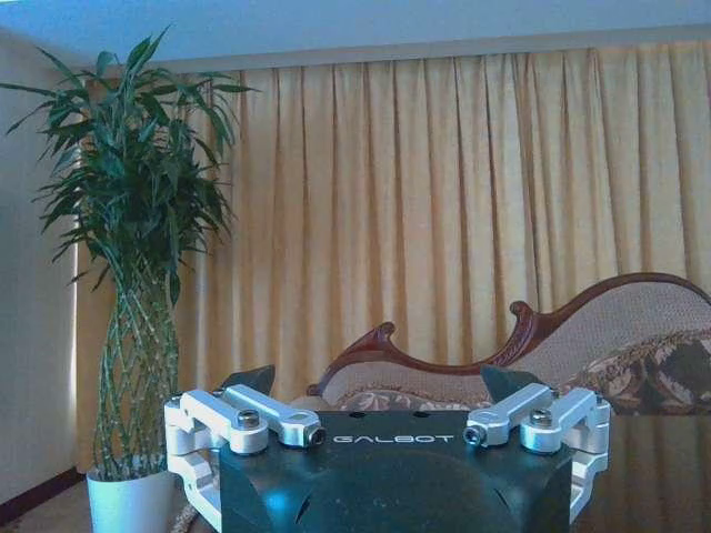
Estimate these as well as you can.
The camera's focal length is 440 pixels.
In this image, the depth of point 11,463 is roughly 208 cm.
Point 433,164 lies at roughly 240 cm from the camera.
The distance of point 358,57 from point 84,57 is about 144 cm.
Point 340,361 lies at a distance from point 433,164 of about 122 cm.
Relative to the camera, point 358,57 sits at a depth of 239 cm.
